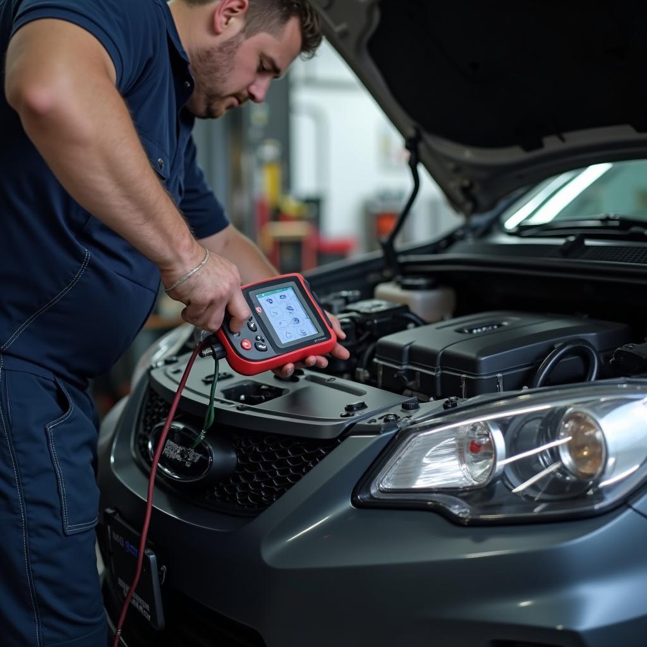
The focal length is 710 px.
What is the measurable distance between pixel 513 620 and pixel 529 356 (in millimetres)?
534

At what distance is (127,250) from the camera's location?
4.05 ft

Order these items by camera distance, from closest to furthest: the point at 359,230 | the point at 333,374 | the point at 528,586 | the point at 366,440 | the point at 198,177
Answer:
1. the point at 528,586
2. the point at 366,440
3. the point at 333,374
4. the point at 198,177
5. the point at 359,230

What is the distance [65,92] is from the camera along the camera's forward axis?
89 centimetres

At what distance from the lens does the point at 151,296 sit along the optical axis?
1.33m

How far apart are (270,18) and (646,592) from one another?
114 centimetres

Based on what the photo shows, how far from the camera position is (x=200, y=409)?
128cm

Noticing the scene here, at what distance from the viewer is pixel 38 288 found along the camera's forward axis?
1152 mm

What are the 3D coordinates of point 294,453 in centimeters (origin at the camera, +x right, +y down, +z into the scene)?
(-5, 21, 113)

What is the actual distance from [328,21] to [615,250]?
2.95ft

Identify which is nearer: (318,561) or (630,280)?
(318,561)

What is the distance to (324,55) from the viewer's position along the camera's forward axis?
9.82 m

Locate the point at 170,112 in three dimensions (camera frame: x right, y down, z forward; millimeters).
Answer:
(-282, -388, 1313)

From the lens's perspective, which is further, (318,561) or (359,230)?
(359,230)

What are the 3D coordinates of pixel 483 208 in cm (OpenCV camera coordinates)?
(48, -35, 214)

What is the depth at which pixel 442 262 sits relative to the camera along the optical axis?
1925 millimetres

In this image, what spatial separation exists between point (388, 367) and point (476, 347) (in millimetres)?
188

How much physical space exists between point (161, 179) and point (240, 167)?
14.4ft

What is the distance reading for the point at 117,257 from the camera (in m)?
1.22

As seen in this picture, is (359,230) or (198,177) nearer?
(198,177)

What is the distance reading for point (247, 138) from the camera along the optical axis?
18.8 feet

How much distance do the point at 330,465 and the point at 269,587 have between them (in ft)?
0.62

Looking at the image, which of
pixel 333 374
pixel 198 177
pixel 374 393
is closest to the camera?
pixel 374 393
